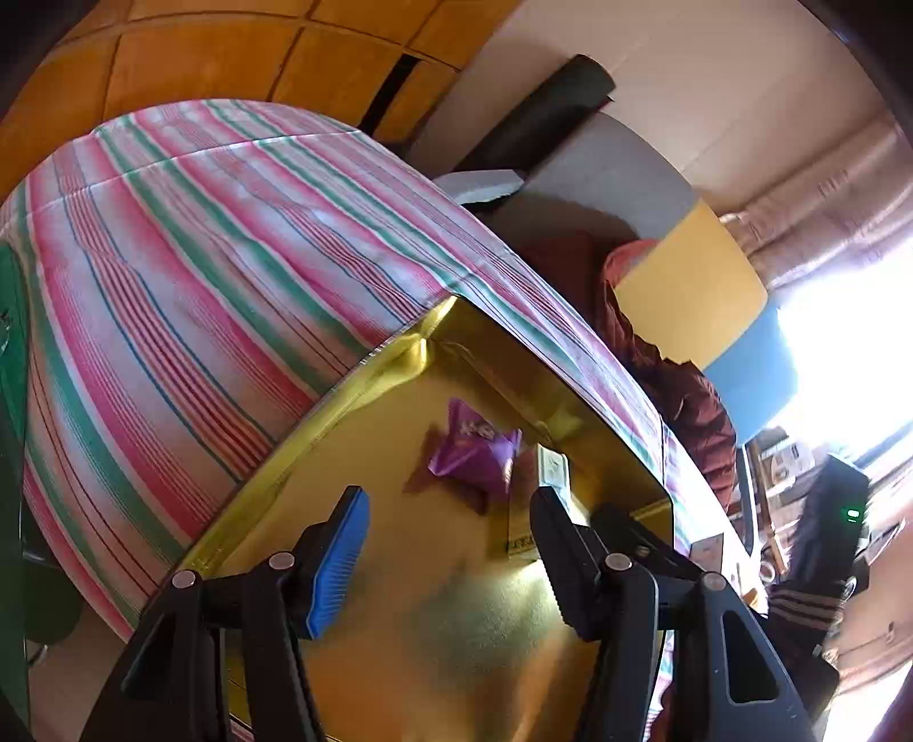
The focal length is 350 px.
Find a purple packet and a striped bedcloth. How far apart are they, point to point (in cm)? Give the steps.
Purple packet: at (473, 454), depth ~ 19.6 cm
Striped bedcloth: at (214, 258), depth ~ 20.1 cm
Offset in the image plane ~ 23.0 cm
Depth offset = 20.1 - 19.6 = 0.5 cm
Total distance = sqrt(offset in the image plane**2 + depth offset**2) = sqrt(23.0**2 + 0.5**2) = 23.0 cm
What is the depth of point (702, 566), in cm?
30.9
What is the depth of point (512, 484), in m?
0.224
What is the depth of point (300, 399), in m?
0.194
